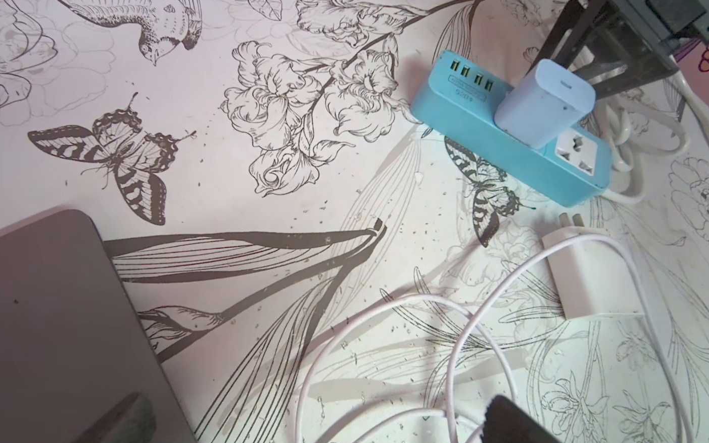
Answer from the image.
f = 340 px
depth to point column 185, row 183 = 20.7 cm
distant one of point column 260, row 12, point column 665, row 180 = point column 665, row 180
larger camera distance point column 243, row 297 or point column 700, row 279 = point column 700, row 279
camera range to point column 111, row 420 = 7.5 cm
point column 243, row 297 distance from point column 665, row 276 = 34.1 cm
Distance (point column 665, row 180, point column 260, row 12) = 41.2 cm
